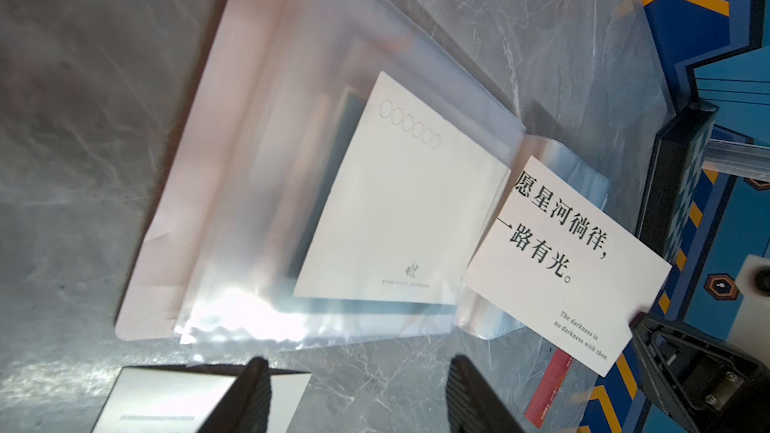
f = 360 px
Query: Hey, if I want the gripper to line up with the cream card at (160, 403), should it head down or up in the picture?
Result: Down.
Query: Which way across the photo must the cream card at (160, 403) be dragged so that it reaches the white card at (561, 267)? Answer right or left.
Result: Right.
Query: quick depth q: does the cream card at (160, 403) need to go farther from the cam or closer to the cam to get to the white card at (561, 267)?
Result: Farther.
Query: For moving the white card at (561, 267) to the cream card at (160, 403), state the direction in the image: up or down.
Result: Down.
